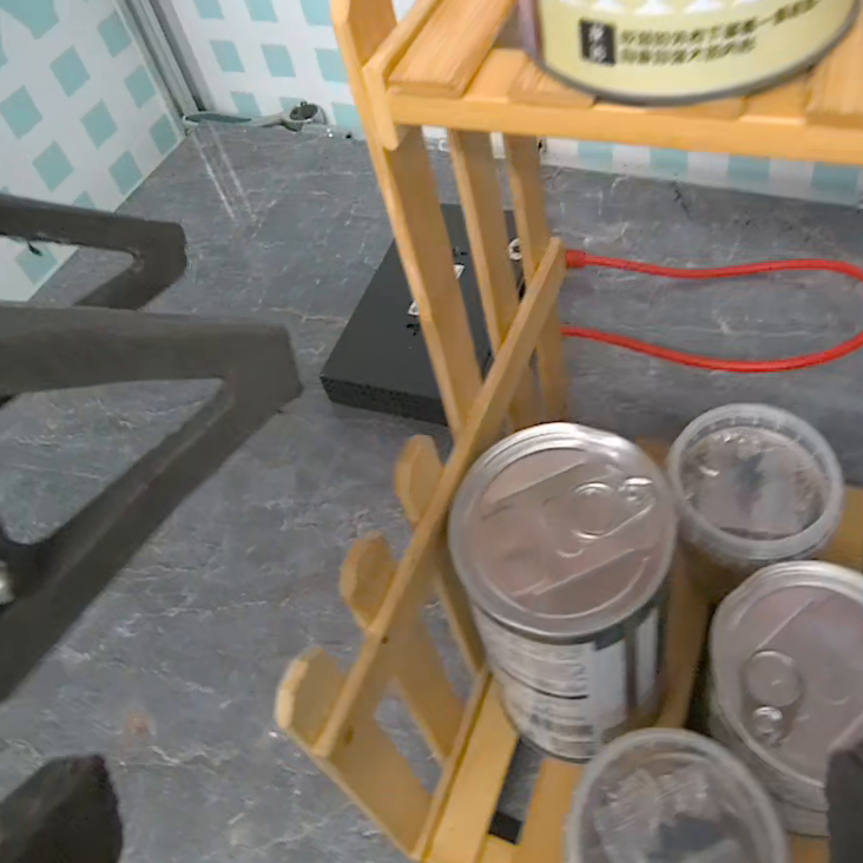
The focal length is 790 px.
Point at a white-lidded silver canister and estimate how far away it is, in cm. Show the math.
Position in the image: (559, 532)
Edge pixels: (477, 622), (674, 552)
Size in pixels = sqrt((674 - 477)^2 + (622 - 552)^2) = 209 px
Physical size: about 6.8 cm
Depth = focal length * physical size / size in pixels = 790 * 6.8 / 209 = 25.7 cm
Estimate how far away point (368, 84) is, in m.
0.20
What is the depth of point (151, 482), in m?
0.16
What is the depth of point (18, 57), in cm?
64.5
